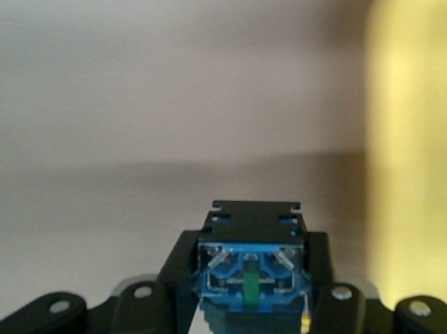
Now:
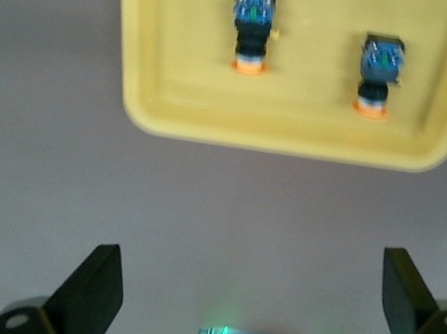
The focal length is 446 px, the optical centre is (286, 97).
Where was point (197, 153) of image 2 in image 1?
out of view
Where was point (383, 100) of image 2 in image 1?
out of view
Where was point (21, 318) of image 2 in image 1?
on the gripper
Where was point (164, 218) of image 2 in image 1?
out of view
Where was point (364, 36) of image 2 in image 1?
out of view
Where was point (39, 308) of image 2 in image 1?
on the gripper
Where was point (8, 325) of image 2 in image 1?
on the gripper
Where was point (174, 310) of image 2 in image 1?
out of view
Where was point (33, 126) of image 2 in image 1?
out of view
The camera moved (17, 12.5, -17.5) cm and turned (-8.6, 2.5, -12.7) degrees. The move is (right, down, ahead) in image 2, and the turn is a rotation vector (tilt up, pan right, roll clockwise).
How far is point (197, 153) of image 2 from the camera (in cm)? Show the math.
Match in image 1: out of view, so can't triangulate
Depth by eye: about 49.7 cm
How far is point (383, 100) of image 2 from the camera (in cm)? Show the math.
Match in image 1: out of view, so can't triangulate
Depth by eye: about 42.9 cm
